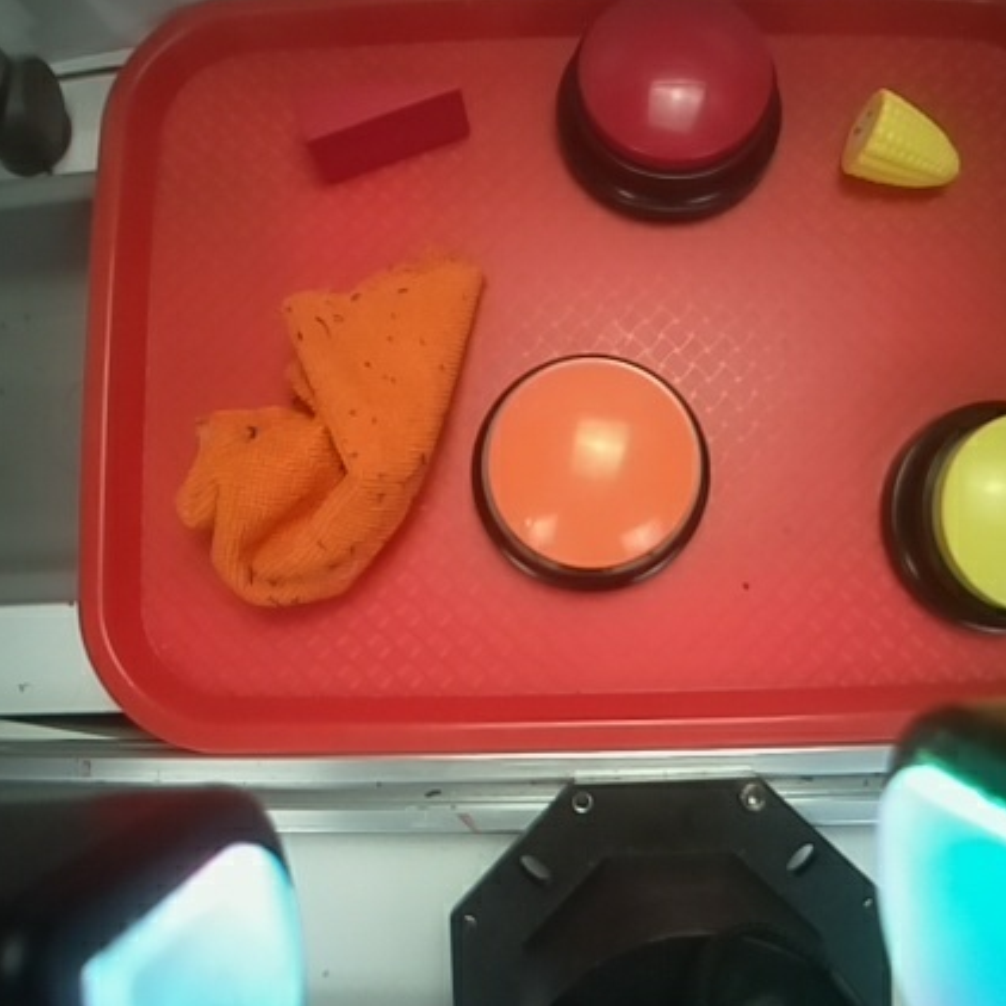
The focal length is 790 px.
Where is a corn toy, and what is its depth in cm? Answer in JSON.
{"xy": [902, 144], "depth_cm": 28.8}
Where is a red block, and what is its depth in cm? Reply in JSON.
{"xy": [384, 134], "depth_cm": 29.4}
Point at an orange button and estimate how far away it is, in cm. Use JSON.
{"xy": [592, 463], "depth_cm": 26.6}
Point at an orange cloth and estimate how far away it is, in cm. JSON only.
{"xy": [323, 437], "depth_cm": 27.9}
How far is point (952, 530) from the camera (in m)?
0.265
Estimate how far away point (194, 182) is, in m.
0.303
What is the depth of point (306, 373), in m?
0.278
